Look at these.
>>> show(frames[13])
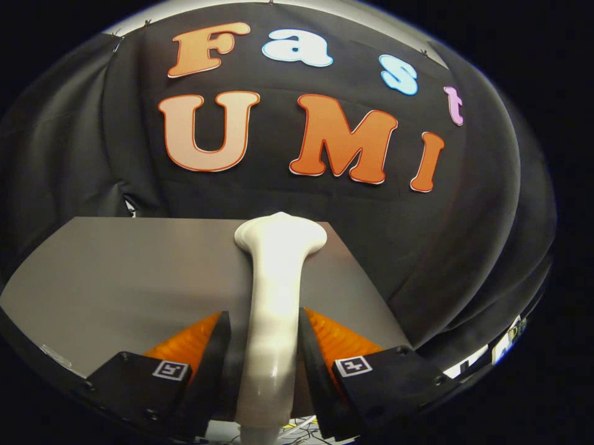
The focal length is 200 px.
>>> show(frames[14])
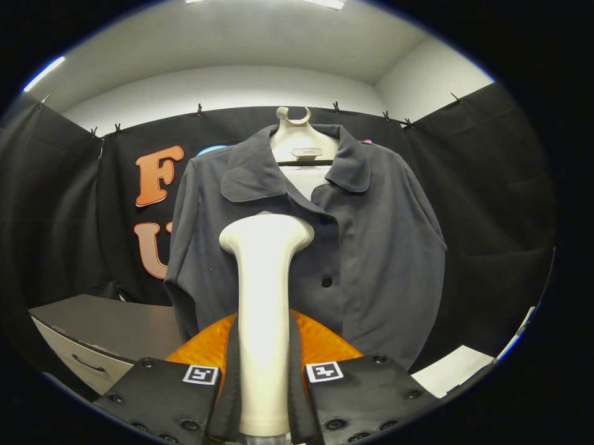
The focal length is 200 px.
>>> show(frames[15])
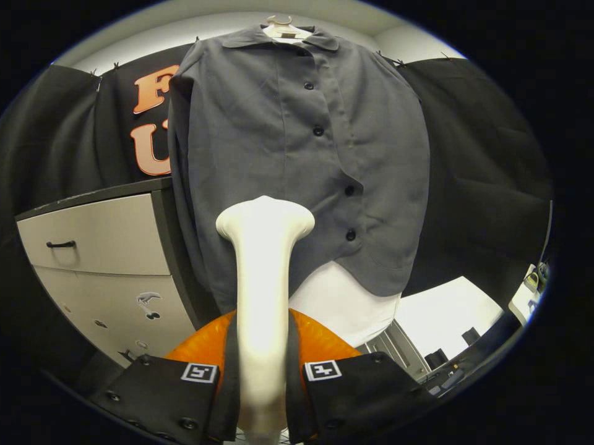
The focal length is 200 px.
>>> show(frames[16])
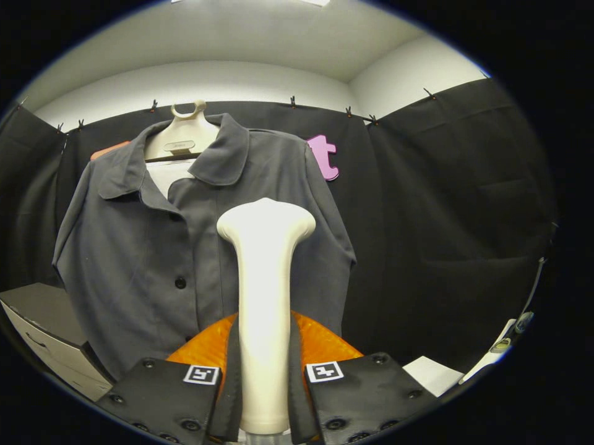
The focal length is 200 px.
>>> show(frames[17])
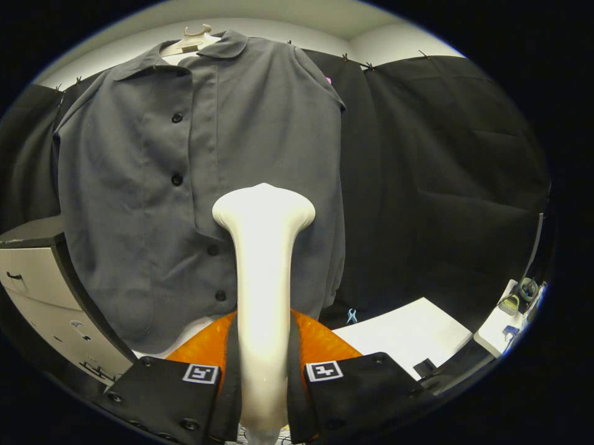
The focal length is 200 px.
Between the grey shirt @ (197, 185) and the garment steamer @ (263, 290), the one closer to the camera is the garment steamer.
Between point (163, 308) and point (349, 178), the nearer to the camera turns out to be point (163, 308).
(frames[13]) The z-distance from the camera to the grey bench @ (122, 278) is 141 millimeters.
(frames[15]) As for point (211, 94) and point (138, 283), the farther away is point (138, 283).
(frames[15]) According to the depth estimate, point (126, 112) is 636 millimeters from the camera.
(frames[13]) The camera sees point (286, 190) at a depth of 709 millimeters.
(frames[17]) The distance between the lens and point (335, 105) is 243 millimeters.
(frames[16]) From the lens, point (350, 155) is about 1123 millimeters away.
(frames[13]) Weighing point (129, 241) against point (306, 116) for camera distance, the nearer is point (129, 241).
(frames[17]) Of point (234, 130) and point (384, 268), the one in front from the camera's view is point (234, 130).
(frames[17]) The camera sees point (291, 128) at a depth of 248 millimeters.
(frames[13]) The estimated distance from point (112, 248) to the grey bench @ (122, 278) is 70 millimeters.
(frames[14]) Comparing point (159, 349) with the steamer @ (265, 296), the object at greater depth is point (159, 349).
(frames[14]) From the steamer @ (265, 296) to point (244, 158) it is 241 millimeters.
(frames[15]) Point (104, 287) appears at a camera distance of 261 millimeters.
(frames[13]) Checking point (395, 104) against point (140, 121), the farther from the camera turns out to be point (395, 104).
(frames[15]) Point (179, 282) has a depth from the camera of 296 millimeters.
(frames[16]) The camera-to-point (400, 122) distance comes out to 991 millimeters.
